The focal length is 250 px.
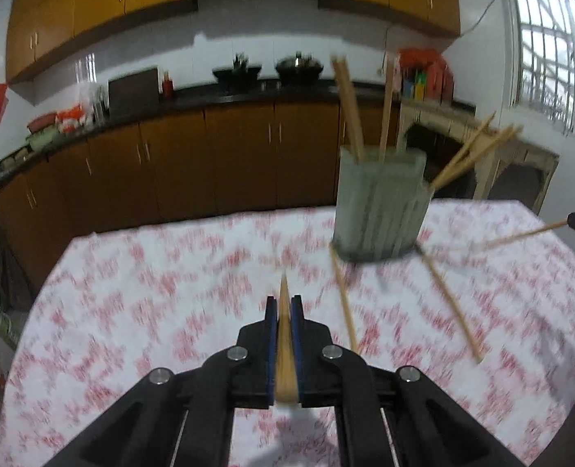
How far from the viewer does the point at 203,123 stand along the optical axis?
1224 millimetres

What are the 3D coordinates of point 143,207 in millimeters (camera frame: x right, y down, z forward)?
(-922, -171, 1418)

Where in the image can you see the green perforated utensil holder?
(380, 205)

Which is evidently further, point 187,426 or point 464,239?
point 464,239

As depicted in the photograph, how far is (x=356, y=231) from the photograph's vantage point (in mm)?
314

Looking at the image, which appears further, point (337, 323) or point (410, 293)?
point (410, 293)

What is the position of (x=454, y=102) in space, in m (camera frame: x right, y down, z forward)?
(1.413, -1.130, 1.569)

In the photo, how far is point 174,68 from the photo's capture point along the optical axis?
55.56 inches

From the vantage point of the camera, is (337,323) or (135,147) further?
(135,147)

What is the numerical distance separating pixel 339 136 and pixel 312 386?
1.52 m

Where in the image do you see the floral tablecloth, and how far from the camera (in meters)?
[142, 303], 0.276 meters

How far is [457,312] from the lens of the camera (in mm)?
261

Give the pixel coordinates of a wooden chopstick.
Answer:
(284, 344)

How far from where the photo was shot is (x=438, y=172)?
1.17m

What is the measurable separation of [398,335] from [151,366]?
0.27m

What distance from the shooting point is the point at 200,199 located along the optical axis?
4.868 feet

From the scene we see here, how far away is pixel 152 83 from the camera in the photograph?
1.41 m

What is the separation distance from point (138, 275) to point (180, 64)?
5.868ft

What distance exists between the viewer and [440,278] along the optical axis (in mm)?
312

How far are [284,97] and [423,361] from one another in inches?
53.51
